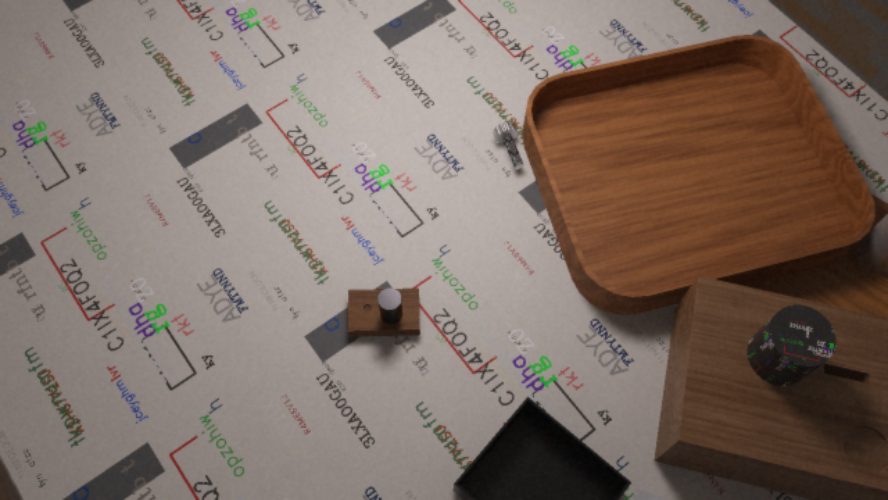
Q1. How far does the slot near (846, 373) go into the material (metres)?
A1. about 0.016 metres

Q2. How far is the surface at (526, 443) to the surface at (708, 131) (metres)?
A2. about 0.371 metres

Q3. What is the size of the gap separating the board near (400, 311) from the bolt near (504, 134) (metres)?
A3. about 0.157 metres

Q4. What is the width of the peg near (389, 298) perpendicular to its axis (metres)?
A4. about 0.020 metres

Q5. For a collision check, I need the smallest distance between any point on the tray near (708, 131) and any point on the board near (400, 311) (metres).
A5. about 0.140 metres

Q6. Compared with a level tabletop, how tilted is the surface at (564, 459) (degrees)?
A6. about 0°

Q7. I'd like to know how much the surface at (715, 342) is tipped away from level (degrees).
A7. about 0°

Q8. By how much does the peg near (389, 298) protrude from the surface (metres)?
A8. about 0.035 metres

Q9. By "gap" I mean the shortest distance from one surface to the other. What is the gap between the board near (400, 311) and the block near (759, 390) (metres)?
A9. about 0.219 metres

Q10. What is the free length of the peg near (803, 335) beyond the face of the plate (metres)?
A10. about 0.050 metres

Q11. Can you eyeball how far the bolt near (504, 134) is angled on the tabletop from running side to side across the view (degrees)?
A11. about 72°

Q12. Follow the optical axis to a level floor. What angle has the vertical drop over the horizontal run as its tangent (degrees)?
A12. about 65°

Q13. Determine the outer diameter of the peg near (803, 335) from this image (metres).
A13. about 0.048 metres

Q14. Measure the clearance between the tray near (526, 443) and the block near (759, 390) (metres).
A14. about 0.037 metres

